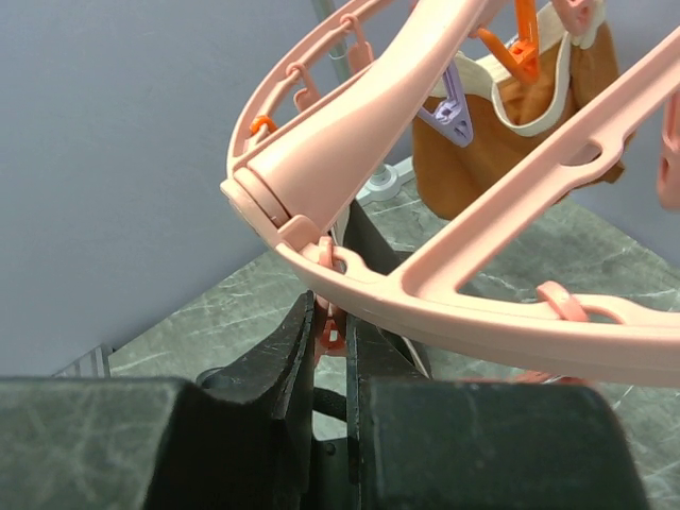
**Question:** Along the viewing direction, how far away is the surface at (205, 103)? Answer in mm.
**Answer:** about 520 millimeters

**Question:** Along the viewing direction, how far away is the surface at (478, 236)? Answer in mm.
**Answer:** about 102 millimeters

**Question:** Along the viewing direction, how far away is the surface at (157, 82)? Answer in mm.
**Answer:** about 480 millimeters

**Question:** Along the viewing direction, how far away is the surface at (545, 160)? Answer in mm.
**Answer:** about 104 millimeters

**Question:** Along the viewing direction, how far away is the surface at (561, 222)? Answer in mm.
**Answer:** about 558 millimeters

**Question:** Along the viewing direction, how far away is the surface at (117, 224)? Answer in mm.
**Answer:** about 562 millimeters

